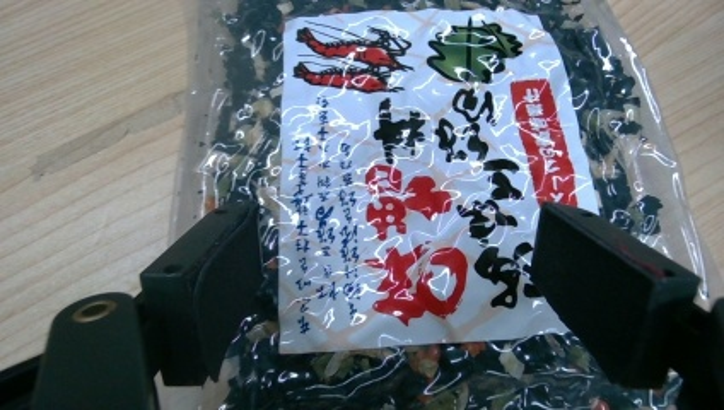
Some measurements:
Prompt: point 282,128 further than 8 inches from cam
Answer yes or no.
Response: no

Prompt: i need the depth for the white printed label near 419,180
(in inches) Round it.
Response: 5 inches

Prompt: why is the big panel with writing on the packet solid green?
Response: it isn't, it's mostly white

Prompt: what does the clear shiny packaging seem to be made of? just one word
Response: plastic

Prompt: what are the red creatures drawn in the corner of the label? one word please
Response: shrimp

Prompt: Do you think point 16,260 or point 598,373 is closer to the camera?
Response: point 598,373

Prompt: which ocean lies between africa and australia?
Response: the indian ocean

